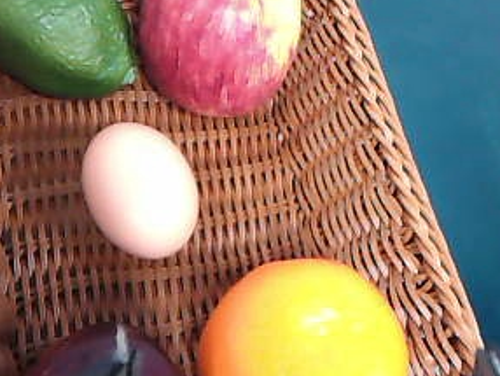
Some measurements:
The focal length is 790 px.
- camera range to the green fruit (centimetres): 32.0
- straight-line distance the basket seen at (2, 261) to the egg seen at (138, 181) (centimetres): 6.4
